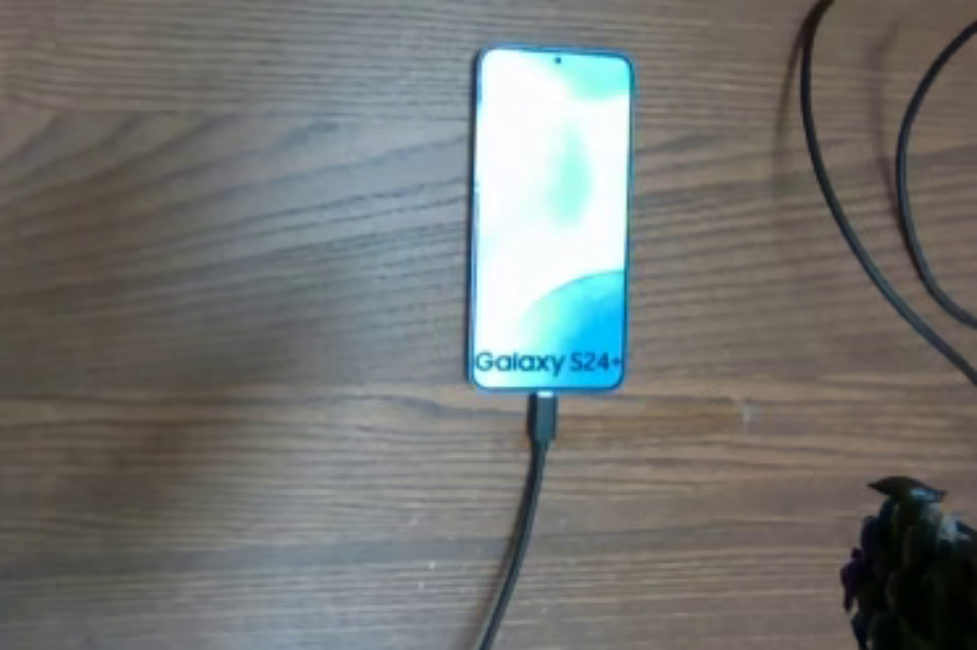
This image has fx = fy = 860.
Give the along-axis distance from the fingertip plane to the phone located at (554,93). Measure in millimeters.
~315 mm

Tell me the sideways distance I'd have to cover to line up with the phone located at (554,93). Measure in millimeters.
73 mm right

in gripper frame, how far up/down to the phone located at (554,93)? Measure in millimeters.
37 mm down

